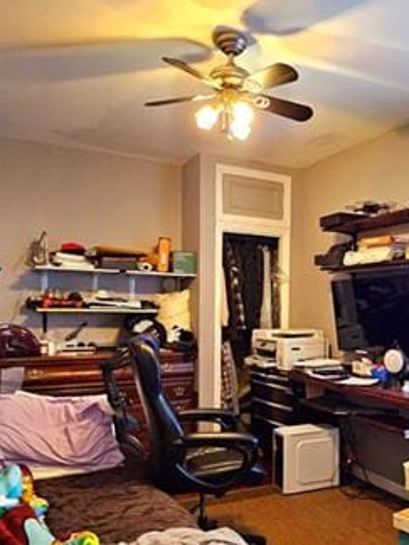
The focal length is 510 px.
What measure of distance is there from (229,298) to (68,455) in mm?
2200

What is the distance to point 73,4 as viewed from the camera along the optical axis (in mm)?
2471

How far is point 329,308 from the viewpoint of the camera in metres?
4.22

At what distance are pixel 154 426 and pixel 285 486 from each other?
5.21 feet

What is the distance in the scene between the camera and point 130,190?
4.78m

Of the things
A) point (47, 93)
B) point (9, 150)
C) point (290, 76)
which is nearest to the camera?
point (290, 76)

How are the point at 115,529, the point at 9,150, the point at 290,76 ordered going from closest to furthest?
the point at 115,529 < the point at 290,76 < the point at 9,150

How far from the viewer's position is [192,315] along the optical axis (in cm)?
455

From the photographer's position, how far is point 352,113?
3.47m

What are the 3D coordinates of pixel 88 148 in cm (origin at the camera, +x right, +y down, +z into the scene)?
(-91, -99, 465)

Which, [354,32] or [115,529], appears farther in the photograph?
[354,32]

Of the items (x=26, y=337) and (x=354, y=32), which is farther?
(x=26, y=337)

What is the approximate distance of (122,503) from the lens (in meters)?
2.15

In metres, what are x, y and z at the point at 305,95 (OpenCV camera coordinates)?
(0.66, -1.08, 3.23)

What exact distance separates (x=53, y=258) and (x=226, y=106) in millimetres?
2241

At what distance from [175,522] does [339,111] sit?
2752mm

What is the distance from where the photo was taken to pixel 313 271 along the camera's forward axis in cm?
446

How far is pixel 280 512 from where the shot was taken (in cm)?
311

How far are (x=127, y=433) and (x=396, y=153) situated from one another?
2.65 metres

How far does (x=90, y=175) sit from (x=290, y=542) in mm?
3363

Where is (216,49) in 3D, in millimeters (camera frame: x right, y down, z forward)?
(97, -1101, 2744)

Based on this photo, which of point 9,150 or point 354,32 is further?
point 9,150

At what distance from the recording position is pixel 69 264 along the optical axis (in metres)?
4.32
